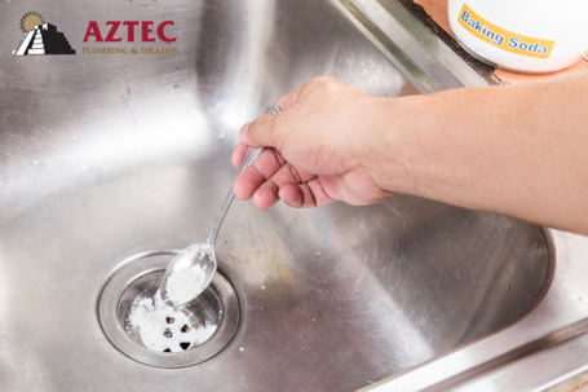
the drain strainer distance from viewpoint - 554 millimetres.
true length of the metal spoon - 162 millimetres.
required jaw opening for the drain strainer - 101 millimetres.
